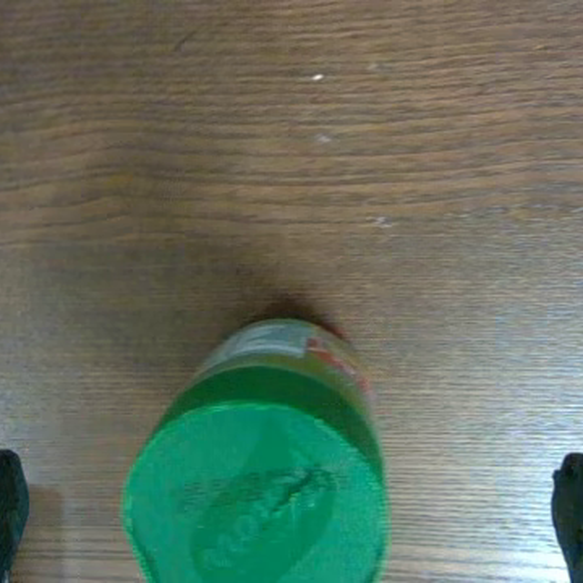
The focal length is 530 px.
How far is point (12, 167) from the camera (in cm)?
20.2
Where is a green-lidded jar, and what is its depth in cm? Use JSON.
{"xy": [258, 509], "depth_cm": 12.4}
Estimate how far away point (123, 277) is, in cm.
20.5
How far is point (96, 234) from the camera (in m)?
0.203
